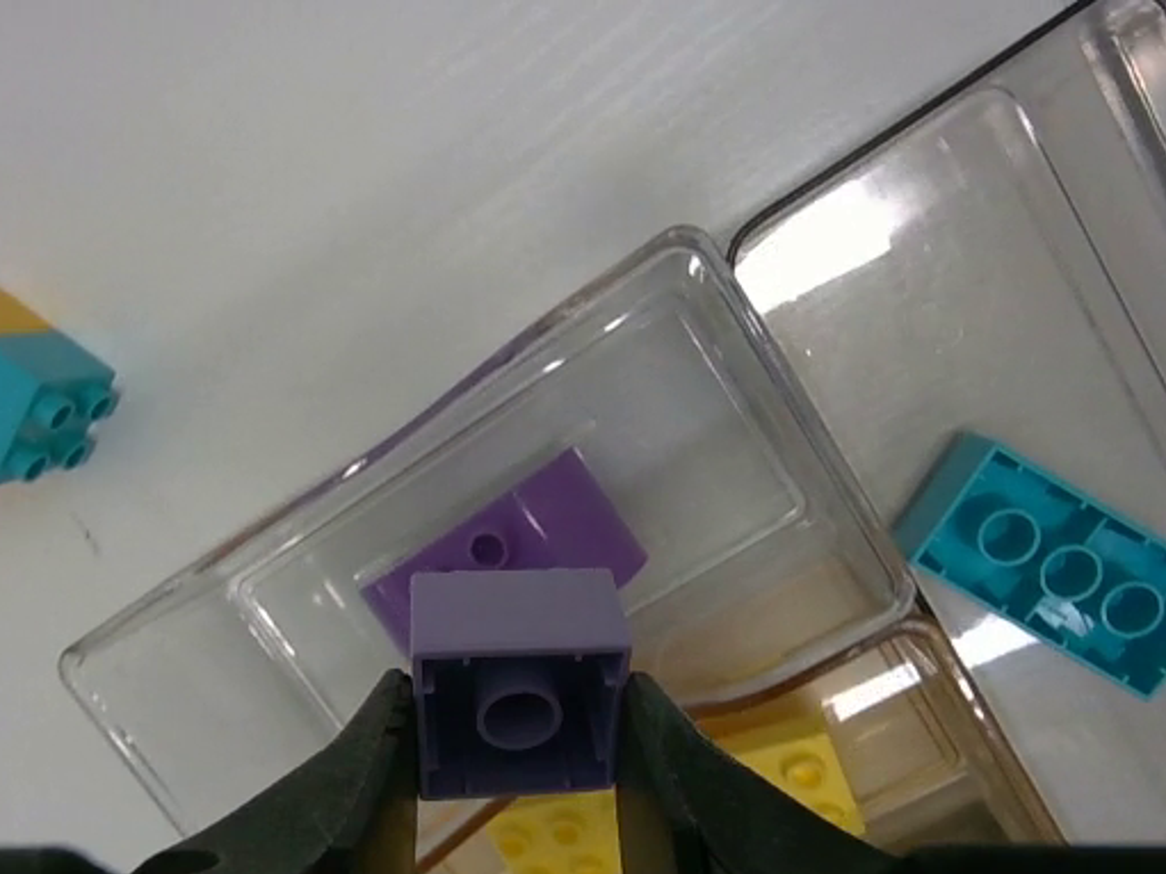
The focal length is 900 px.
the purple brick at (519, 651) span across (inches): 1.2
lens-to-teal lego at (1048, 557) distance (inches): 7.7
measured distance the teal lego at (1048, 557) to the purple brick at (519, 651) (inches): 5.2
